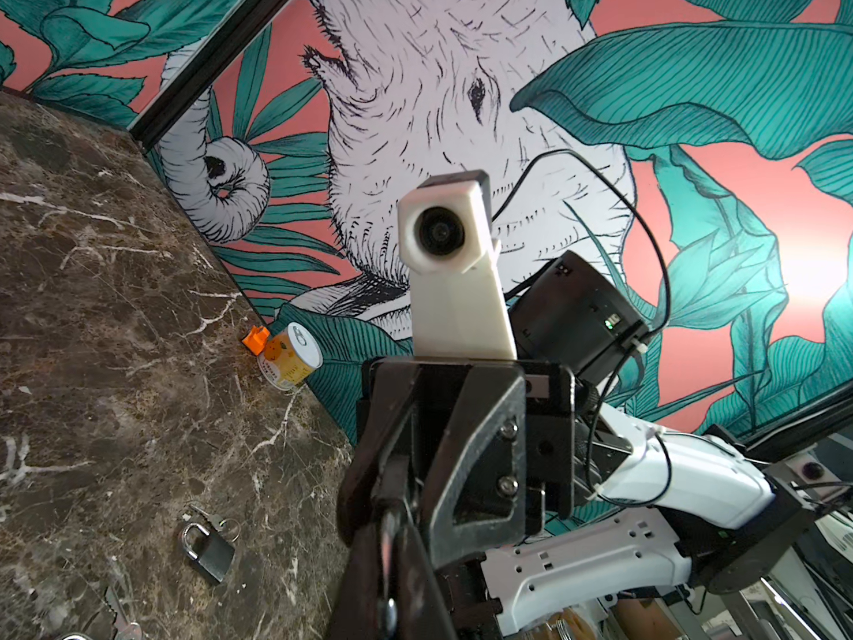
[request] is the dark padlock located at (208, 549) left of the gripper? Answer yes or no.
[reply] yes
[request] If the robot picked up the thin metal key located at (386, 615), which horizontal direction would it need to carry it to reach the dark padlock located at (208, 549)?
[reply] left
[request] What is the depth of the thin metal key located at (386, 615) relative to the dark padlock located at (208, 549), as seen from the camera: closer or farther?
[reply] closer
